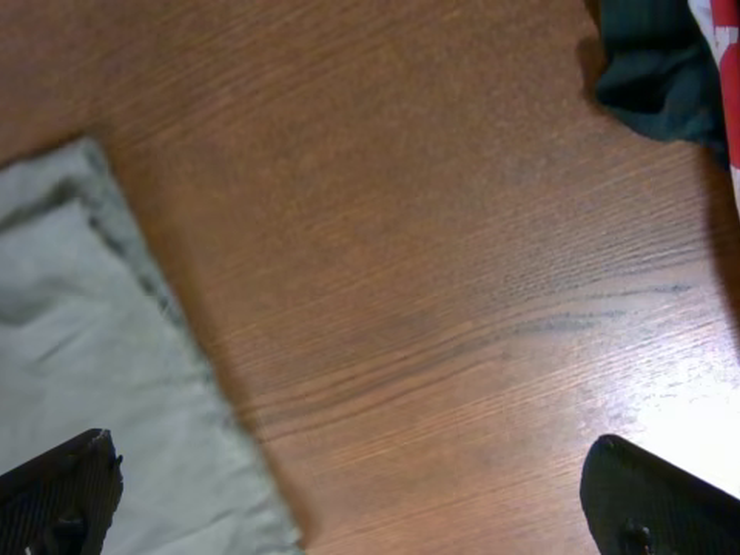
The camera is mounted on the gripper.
EE-frame vertical error the black garment at column 655, row 70 ... 63 mm up.
fingertip approach offset of the black garment at column 655, row 70 ... 170 mm.
sideways offset of the black garment at column 655, row 70 from fingertips ... 136 mm to the right.
